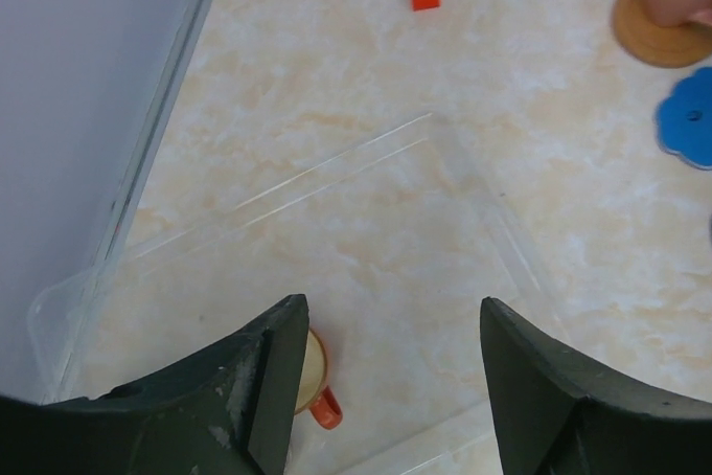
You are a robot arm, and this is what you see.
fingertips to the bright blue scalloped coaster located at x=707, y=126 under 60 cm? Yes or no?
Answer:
yes
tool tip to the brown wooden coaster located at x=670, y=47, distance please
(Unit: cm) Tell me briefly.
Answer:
The brown wooden coaster located at x=670, y=47 is 36.8 cm away.
